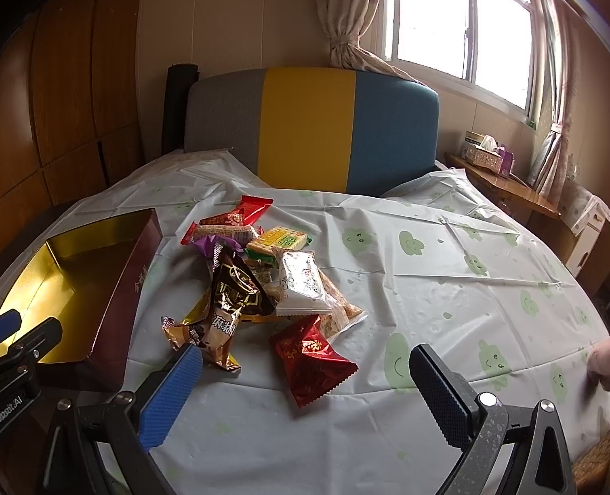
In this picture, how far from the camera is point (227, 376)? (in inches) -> 7.2 in.
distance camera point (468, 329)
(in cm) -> It's 23.8 cm away.
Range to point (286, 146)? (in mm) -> About 963 mm.
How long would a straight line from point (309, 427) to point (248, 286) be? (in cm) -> They're about 13.0 cm apart.
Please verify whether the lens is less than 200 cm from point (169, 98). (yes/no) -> Yes.
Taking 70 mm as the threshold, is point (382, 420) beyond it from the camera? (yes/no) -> Yes.
